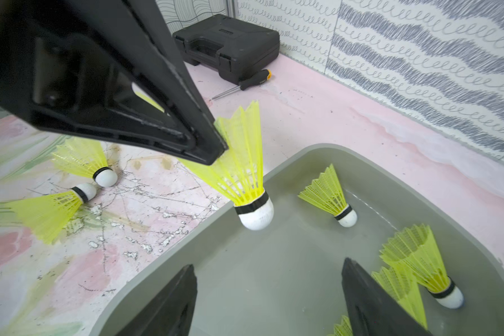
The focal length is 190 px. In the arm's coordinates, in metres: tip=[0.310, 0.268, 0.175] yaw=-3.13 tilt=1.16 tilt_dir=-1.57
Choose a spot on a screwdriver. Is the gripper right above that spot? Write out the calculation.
Screwdriver: at (248, 82)
Where the gripper would land: (263, 308)
Error right in the picture ≈ -0.047 m
Error up in the picture ≈ 0.413 m
Picture right, in the arm's axes = (cos(yaw), sin(yaw)) = (cos(-3.13), sin(-3.13)) = (-1.000, -0.012)
Picture up, in the arm's axes = (-sin(yaw), cos(yaw)) = (0.012, -1.000)
Move = error right × picture right + error up × picture up = -0.047 × (-1.000, -0.012) + 0.413 × (0.012, -1.000) = (0.052, -0.412) m
New position = tip + move = (0.310, 0.268) + (0.052, -0.412) = (0.362, -0.144) m
Distance to move = √(0.052² + (-0.412)²) = 0.415 m
Lined up (within 0.02 m)? 0.415 ≥ 0.02, so no
